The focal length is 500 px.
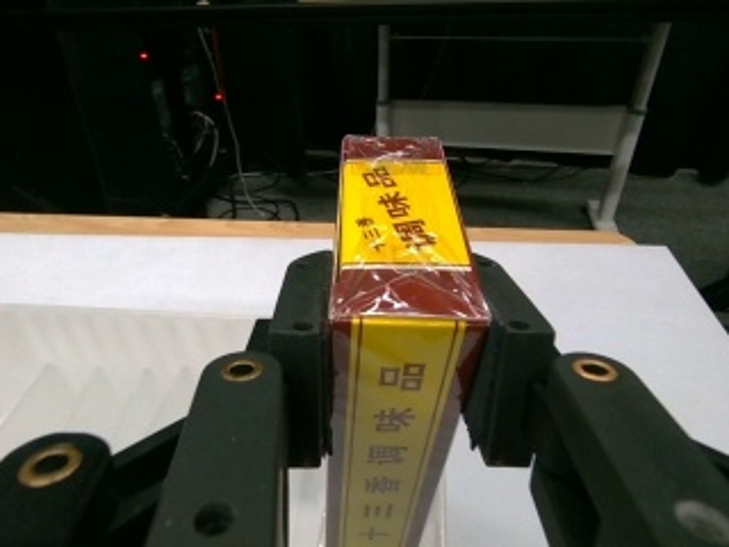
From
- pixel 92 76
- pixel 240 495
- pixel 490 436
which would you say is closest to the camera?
pixel 240 495

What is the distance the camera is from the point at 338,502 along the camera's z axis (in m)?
0.11

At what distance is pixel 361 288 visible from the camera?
0.08 m

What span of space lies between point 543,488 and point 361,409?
0.03 metres

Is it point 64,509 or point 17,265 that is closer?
point 64,509

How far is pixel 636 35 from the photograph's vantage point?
1.50 metres

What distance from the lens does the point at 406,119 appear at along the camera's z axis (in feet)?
5.45

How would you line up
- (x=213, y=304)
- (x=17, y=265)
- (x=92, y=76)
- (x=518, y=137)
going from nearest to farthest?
(x=213, y=304)
(x=17, y=265)
(x=92, y=76)
(x=518, y=137)

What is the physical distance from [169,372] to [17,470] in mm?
200

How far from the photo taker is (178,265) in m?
0.42

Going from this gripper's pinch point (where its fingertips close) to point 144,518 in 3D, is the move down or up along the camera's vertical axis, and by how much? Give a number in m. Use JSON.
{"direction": "down", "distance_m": 0.025}

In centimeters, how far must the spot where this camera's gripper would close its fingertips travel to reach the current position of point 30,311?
20.9

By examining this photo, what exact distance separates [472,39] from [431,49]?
13.0 centimetres

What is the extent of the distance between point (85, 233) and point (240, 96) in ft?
4.90

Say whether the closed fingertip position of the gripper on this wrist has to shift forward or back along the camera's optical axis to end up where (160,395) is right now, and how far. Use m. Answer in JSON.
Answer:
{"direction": "forward", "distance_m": 0.129}

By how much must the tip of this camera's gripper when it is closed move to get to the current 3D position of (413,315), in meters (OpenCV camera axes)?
(0.003, 0.000, -0.036)

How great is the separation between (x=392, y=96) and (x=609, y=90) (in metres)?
0.69

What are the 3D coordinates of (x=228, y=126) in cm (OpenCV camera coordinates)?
(-53.5, -57.9, 192.9)

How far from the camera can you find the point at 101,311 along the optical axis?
23.2 cm

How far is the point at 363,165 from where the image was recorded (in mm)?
117

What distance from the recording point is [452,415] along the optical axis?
0.09m

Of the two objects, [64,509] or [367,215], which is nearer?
[64,509]

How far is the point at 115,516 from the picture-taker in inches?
2.37

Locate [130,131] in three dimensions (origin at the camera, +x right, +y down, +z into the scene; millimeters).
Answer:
(-715, -436, 1483)

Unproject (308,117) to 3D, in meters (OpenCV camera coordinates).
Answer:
(-0.187, -0.521, 1.647)

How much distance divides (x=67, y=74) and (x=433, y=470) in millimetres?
1619
